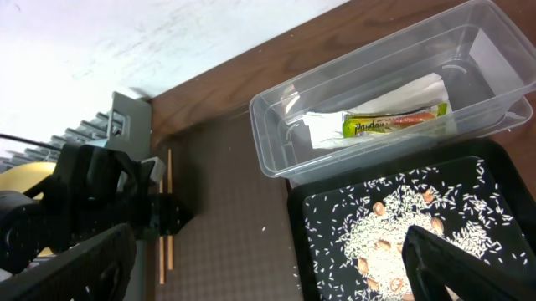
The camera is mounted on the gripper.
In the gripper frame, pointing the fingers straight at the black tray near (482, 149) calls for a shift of 27.0 cm to the right and 6.8 cm down.
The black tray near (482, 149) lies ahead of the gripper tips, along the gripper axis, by 23.6 cm.
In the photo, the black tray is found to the right of the gripper.
